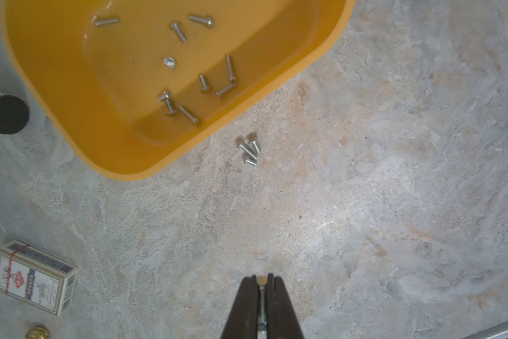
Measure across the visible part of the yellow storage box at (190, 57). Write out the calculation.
Actual size ≈ 22.4 cm
Endpoints: (10, 57), (320, 57)
Size in the image = 320 - 10 = 310 px
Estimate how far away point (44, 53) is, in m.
0.190
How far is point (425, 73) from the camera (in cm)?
20.6
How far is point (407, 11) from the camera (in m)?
0.197
